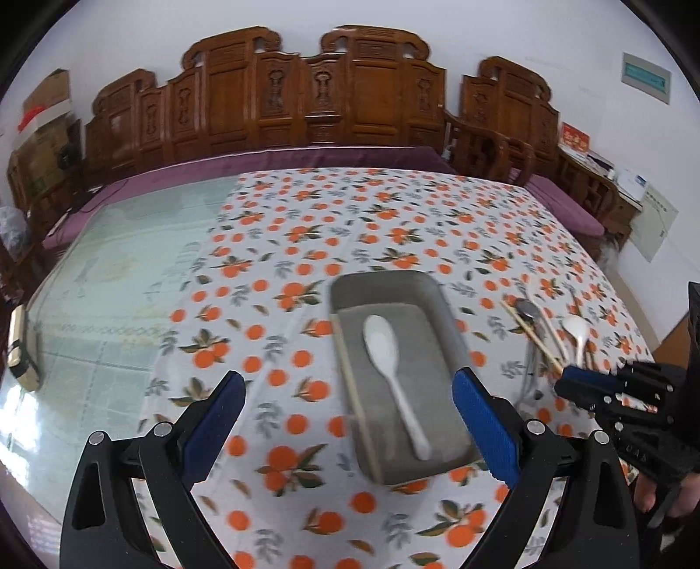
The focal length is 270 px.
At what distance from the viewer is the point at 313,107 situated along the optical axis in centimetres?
101.4

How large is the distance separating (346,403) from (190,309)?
0.234m

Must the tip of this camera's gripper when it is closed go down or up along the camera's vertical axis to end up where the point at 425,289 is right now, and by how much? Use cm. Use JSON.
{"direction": "up", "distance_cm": 4.5}

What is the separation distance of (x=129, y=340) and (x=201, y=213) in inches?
12.05

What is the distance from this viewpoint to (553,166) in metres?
1.140

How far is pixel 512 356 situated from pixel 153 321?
0.472 metres

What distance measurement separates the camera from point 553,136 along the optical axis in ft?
3.463

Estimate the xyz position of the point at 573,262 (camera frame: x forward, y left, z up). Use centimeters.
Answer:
(43.5, -49.1, 7.7)

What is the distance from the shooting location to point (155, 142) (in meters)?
0.972

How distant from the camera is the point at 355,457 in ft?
0.692

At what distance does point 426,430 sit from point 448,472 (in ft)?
0.162

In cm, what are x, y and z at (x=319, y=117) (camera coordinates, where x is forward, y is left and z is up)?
(104.4, 14.0, 83.8)

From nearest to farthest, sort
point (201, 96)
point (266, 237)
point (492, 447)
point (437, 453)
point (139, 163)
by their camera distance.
1. point (492, 447)
2. point (437, 453)
3. point (266, 237)
4. point (201, 96)
5. point (139, 163)

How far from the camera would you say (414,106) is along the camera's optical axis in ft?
3.384

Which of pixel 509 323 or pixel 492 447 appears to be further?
pixel 509 323

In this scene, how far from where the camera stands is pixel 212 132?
3.324ft

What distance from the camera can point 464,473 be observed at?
0.647ft

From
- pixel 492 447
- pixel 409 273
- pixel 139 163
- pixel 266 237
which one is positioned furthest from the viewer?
pixel 139 163

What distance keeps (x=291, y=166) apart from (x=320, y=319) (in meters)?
0.827

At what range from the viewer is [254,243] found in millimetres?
408

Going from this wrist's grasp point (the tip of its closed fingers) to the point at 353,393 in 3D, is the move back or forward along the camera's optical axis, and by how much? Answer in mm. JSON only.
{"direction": "forward", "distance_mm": 121}

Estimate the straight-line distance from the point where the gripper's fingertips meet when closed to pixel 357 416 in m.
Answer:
0.131

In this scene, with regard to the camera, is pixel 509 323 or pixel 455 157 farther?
pixel 455 157

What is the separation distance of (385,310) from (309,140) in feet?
3.646

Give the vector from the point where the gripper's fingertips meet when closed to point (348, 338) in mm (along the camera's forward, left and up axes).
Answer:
(165, 1, -10)

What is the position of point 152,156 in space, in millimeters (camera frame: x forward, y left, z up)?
(1011, 1062, 763)

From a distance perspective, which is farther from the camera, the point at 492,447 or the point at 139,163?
the point at 139,163
